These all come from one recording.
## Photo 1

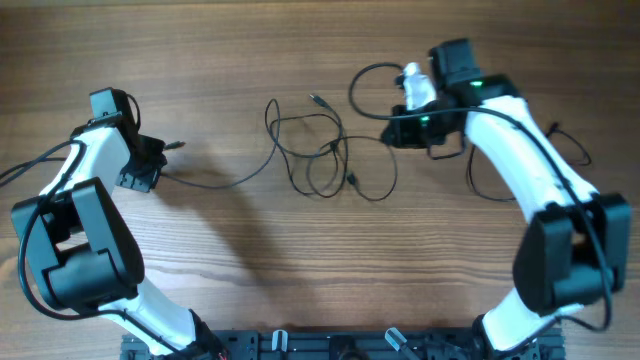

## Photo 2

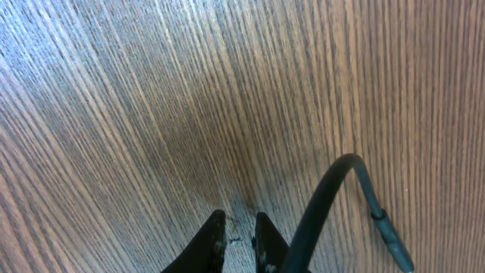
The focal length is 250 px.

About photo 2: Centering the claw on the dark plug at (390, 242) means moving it 2.8 inches to the right and 1.0 inches down.
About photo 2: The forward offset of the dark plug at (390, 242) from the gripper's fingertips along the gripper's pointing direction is 0.5 inches.
